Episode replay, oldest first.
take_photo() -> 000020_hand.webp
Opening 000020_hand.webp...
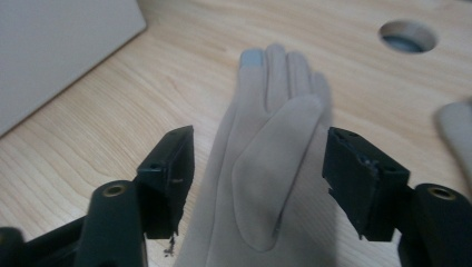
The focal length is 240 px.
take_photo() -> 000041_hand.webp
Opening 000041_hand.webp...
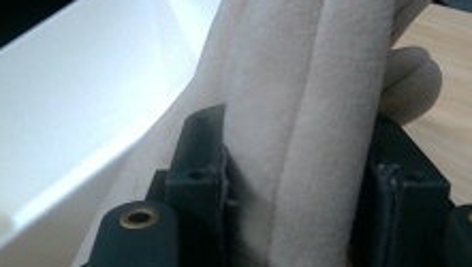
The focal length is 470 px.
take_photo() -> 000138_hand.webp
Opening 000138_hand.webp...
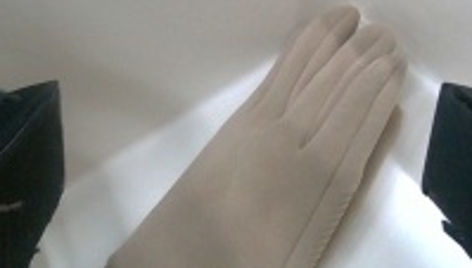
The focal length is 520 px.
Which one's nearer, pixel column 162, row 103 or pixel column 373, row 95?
Pixel column 373, row 95.
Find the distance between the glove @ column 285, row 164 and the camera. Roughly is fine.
0.25 meters.
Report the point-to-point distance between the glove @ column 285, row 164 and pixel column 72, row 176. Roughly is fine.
0.14 meters.
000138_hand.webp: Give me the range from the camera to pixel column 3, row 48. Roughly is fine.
0.24 meters.
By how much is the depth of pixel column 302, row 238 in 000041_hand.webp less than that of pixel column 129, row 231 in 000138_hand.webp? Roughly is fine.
0.21 meters.
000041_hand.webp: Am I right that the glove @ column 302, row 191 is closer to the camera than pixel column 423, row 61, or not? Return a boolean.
True
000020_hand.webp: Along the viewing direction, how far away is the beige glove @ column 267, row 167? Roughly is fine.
0.15 meters.
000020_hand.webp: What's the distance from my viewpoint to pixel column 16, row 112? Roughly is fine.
0.20 meters.
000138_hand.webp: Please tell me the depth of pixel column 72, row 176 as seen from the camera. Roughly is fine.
0.31 meters.
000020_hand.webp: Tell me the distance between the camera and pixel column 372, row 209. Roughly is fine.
0.07 meters.
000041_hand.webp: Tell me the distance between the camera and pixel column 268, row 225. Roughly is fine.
0.08 meters.
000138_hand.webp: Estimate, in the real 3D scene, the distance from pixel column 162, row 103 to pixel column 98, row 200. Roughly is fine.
0.07 meters.
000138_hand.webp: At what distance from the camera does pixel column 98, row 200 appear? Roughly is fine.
0.30 meters.
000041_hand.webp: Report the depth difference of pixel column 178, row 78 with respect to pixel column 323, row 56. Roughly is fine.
0.41 meters.
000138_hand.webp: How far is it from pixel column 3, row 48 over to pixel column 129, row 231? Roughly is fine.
0.12 meters.
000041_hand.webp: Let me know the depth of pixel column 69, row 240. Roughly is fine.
0.26 meters.
